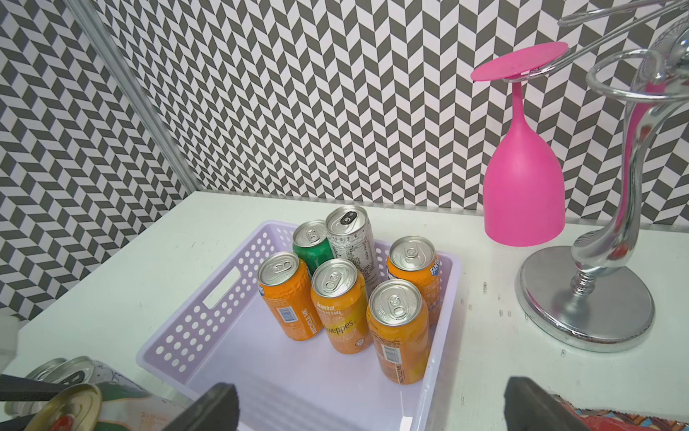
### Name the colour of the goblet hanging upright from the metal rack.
Pink, but it hangs upside down.

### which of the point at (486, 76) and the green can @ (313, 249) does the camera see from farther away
the green can @ (313, 249)

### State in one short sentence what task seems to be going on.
Drink cans are apparently being gathered into a basket.

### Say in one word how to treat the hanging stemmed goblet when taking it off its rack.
Gently

